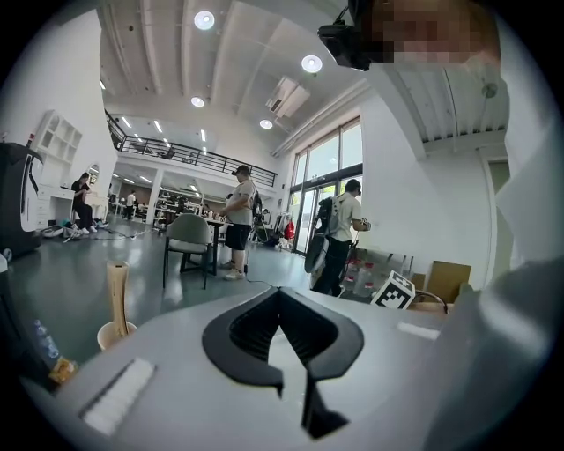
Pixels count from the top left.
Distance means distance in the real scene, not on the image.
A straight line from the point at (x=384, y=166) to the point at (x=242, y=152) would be 6.00 m long.
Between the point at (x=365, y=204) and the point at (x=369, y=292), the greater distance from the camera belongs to the point at (x=365, y=204).
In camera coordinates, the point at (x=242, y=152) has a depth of 6.08 m.
